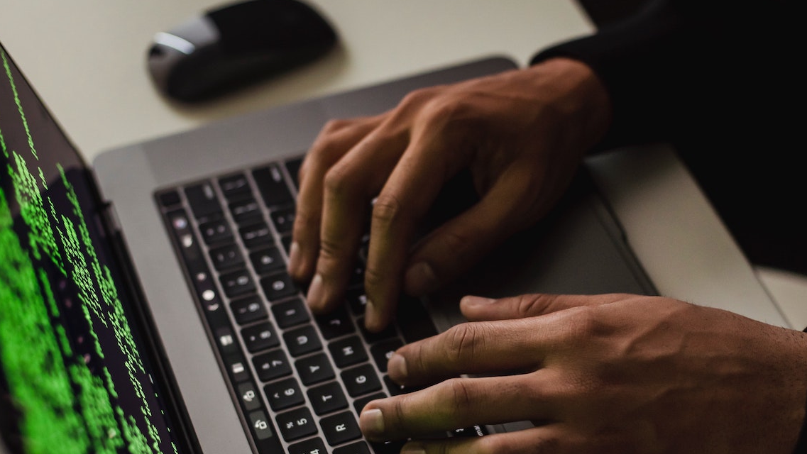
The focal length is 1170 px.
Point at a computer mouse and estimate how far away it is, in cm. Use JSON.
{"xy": [236, 46], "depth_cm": 72.1}
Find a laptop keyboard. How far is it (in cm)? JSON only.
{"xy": [323, 399], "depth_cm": 60.5}
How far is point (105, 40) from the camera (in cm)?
74.4
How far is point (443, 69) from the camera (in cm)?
74.3
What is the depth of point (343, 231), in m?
0.64
